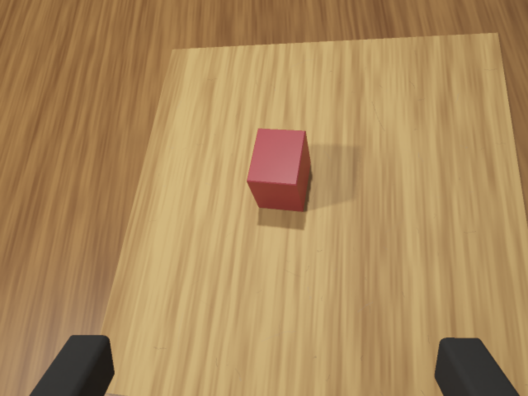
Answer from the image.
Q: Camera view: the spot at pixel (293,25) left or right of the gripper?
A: right
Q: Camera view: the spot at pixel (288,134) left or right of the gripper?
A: right
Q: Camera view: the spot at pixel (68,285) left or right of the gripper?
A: left
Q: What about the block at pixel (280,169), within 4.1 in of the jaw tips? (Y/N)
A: N
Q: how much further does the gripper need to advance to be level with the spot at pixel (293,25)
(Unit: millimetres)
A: 352 mm
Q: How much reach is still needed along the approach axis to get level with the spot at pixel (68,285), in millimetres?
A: 199 mm
